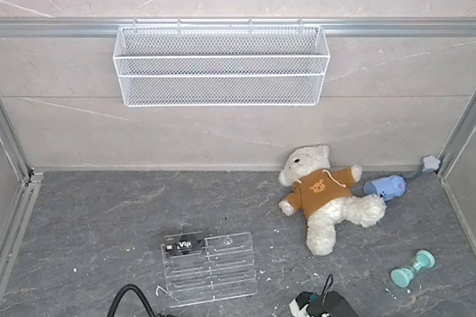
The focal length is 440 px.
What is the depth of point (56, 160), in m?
1.240
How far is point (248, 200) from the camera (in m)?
1.163
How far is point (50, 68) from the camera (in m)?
1.026
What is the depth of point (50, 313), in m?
0.956
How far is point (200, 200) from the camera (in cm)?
116.5
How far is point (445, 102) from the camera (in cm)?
111.1
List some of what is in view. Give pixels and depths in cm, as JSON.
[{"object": "clear acrylic tiered holder", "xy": [209, 267], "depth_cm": 96.9}, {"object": "blue cat-shaped toy device", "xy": [390, 188], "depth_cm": 113.1}, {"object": "white wire mesh basket", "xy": [178, 59], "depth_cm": 92.3}, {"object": "white teddy bear brown shirt", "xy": [324, 195], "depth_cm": 106.4}]
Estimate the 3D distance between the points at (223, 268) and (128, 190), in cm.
37.5
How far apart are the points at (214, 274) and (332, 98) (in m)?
0.519
